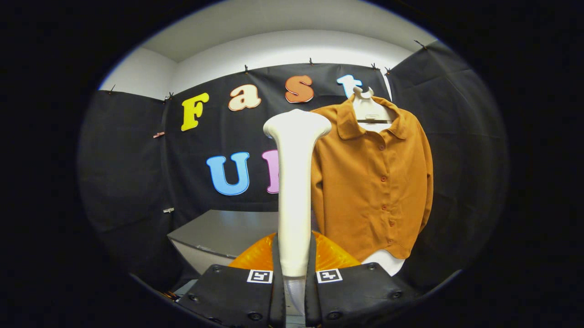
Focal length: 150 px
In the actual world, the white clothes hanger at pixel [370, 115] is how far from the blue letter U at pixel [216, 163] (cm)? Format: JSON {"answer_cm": 98.8}
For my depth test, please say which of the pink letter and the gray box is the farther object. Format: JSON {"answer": "pink letter"}
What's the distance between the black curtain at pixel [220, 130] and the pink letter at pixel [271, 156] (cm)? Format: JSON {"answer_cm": 43.4}
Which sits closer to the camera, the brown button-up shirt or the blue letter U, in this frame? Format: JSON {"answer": "brown button-up shirt"}
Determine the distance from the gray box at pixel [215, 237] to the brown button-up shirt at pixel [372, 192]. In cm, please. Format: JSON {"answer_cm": 53.5}
